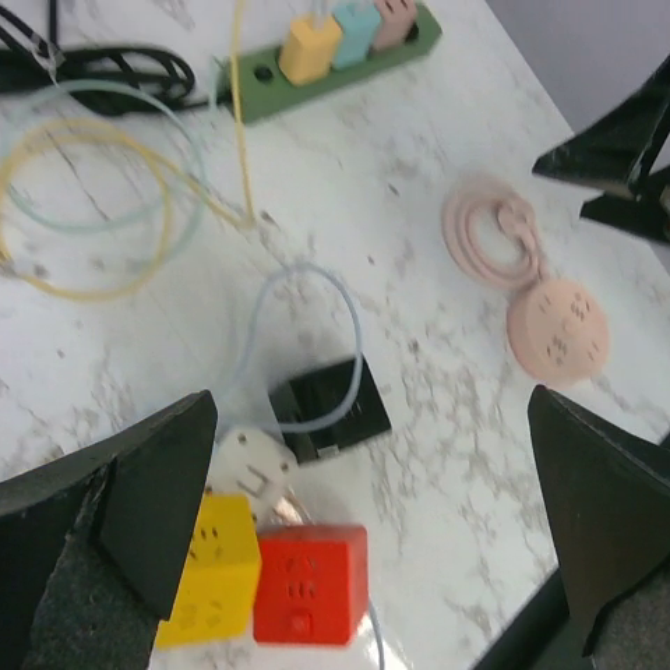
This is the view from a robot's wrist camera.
Of the black adapter seen at (x=307, y=397) and the white adapter seen at (x=251, y=466), the object with the larger distance to the gripper's fingertips is the white adapter.
Between the teal plug seen at (x=351, y=49) and the yellow plug seen at (x=221, y=572), the object the gripper's fingertips would have to travel farther to reach is the teal plug.
Of the yellow cube socket seen at (x=310, y=48) and the red cube socket seen at (x=314, y=578), the object closer to the gripper's fingertips is the red cube socket.
